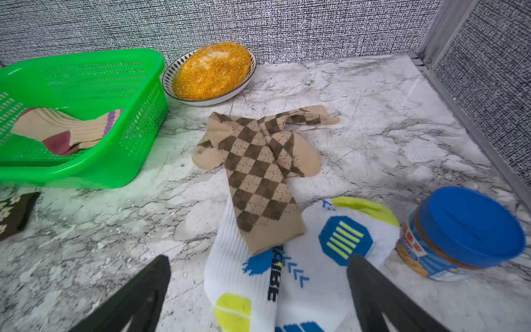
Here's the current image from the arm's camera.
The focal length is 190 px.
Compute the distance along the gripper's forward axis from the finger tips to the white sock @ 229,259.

Roughly 0.084 m.

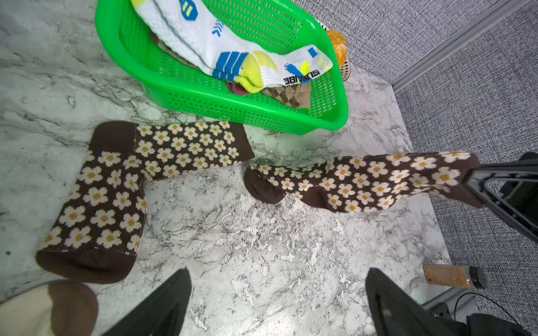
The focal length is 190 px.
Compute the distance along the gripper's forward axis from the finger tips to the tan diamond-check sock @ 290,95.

Roughly 0.380 m.

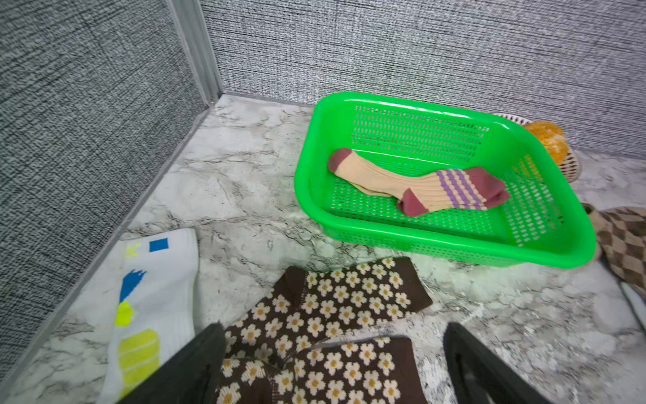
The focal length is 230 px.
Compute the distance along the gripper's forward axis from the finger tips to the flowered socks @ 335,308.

Roughly 0.136 m.

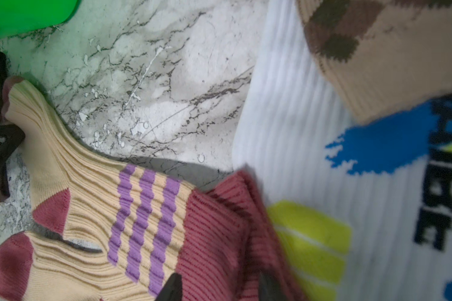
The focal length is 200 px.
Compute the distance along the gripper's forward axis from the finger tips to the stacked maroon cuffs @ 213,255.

Roughly 0.020 m.

